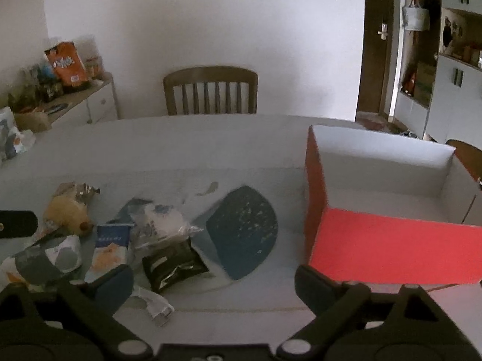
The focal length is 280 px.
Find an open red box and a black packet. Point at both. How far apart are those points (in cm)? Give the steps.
Open red box: pixel (404, 246), depth ≈ 24.6 cm
Black packet: pixel (174, 265), depth ≈ 30.7 cm
Offset across the image ≈ 25.1 cm
Depth offset = 30.7 − 24.6 = 6.1 cm
Total distance = √(offset across the image² + depth offset²) = √(25.1² + 6.1²) = 25.8 cm
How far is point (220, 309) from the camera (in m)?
0.290
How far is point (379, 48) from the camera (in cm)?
237.2
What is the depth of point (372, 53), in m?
2.420
